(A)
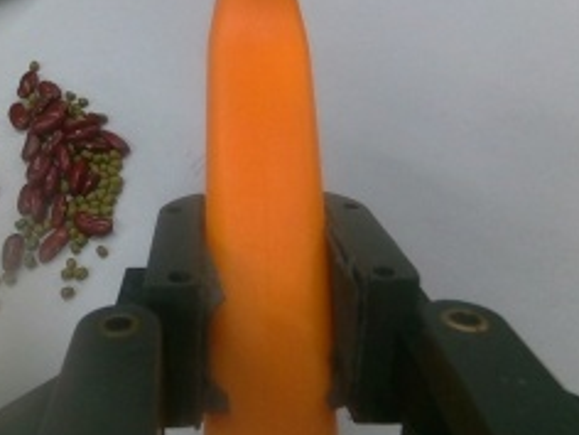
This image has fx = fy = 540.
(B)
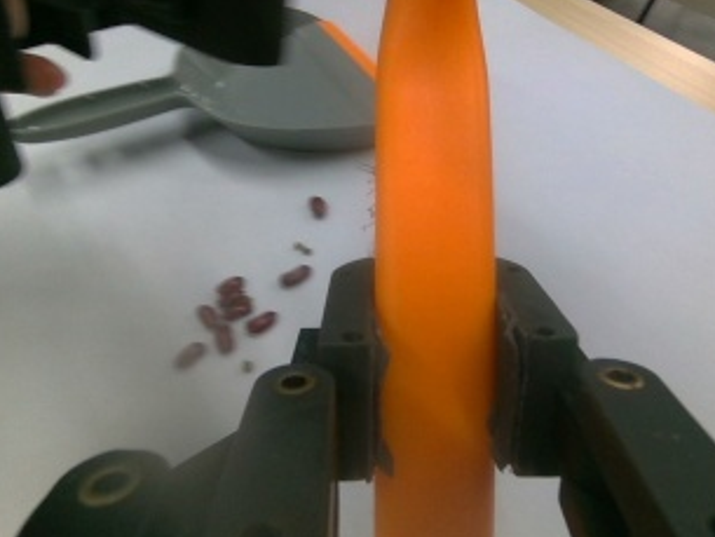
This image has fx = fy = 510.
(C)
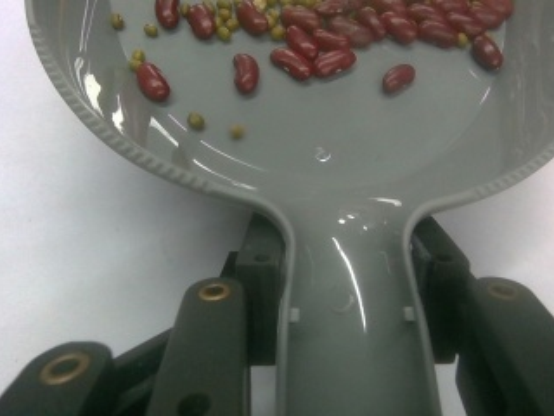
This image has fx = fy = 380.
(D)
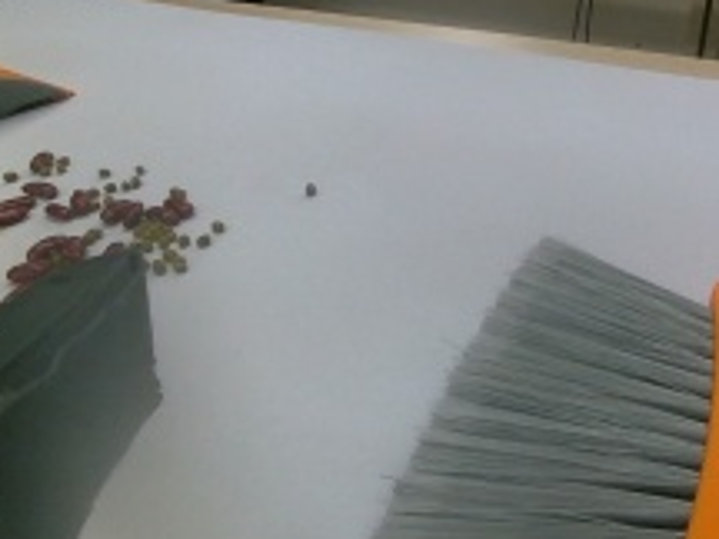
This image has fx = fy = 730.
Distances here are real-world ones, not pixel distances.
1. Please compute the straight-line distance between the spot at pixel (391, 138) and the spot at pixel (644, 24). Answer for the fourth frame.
126.2 centimetres
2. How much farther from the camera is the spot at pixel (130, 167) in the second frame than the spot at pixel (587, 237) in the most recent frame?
8.1 centimetres
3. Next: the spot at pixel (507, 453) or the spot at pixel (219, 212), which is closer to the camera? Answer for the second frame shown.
the spot at pixel (507, 453)
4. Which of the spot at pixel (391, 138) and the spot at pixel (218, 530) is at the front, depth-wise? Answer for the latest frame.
the spot at pixel (218, 530)
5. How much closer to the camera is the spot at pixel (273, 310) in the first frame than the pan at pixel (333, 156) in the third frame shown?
4.4 centimetres
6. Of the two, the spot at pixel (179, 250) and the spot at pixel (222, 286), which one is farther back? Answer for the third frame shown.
the spot at pixel (179, 250)
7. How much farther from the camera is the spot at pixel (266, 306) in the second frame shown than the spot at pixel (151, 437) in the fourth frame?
7.2 centimetres
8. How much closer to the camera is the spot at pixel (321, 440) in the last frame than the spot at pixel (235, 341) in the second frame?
6.7 centimetres
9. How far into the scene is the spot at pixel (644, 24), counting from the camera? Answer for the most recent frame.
139.5 centimetres
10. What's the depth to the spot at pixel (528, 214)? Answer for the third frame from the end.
30.1 centimetres
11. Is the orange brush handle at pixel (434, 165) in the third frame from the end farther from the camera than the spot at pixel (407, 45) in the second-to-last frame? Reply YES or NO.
NO
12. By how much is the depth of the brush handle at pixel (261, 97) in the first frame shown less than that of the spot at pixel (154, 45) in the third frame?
4.8 centimetres
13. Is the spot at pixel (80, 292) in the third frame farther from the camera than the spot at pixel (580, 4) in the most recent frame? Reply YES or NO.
NO
